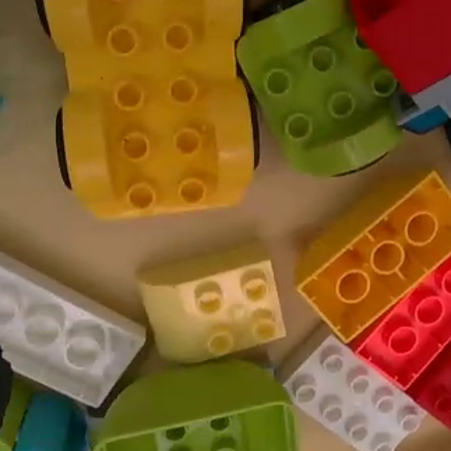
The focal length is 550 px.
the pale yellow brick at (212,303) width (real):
4.7cm
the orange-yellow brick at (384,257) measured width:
3.8cm
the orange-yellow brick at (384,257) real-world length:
6.6cm
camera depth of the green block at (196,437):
20.4cm
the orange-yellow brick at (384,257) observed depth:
20.4cm
